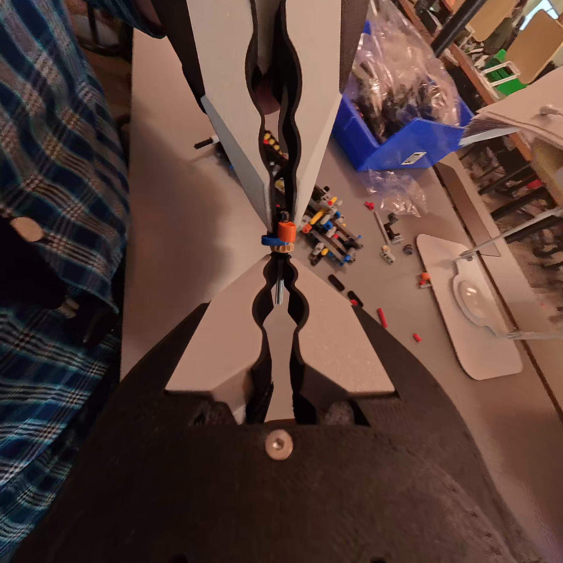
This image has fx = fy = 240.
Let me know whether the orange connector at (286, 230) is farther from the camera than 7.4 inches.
Nope.

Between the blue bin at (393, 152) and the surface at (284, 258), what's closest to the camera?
The surface at (284, 258).

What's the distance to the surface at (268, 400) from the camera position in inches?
7.4 inches.

